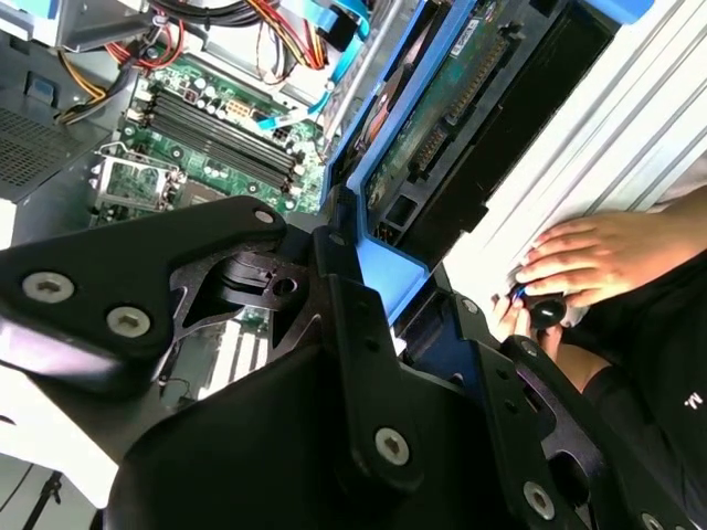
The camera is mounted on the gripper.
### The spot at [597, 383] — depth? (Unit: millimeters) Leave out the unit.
660

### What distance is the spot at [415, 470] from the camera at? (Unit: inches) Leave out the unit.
2.5

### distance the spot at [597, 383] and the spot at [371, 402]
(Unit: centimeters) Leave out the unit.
71.4

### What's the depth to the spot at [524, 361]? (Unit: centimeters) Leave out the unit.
11.4

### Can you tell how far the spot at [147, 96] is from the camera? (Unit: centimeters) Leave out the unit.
35.6

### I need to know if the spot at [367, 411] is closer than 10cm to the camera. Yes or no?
Yes.

